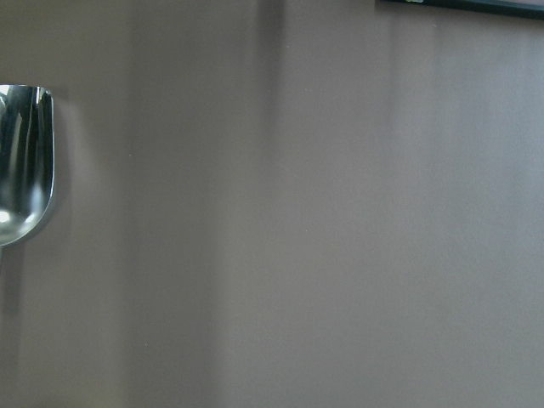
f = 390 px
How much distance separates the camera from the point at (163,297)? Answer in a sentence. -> Seen from the camera, the point at (163,297) lies at a depth of 36.9 cm.
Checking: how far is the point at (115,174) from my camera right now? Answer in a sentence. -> Measured from the camera, the point at (115,174) is 36.4 cm away.
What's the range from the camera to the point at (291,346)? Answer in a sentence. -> The distance between the lens and the point at (291,346) is 37.2 cm.
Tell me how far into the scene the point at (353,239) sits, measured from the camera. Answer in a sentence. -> From the viewpoint of this photo, the point at (353,239) is 36.7 cm away.
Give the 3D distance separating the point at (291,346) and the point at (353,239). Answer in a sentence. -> Taking depth into account, the point at (291,346) and the point at (353,239) are 11.7 cm apart.
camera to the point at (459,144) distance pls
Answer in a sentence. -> The estimated depth of the point at (459,144) from the camera is 36.3 cm.
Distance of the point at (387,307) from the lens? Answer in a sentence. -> The point at (387,307) sits 37.0 cm from the camera.
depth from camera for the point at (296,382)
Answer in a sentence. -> The point at (296,382) has a depth from the camera of 37.3 cm.
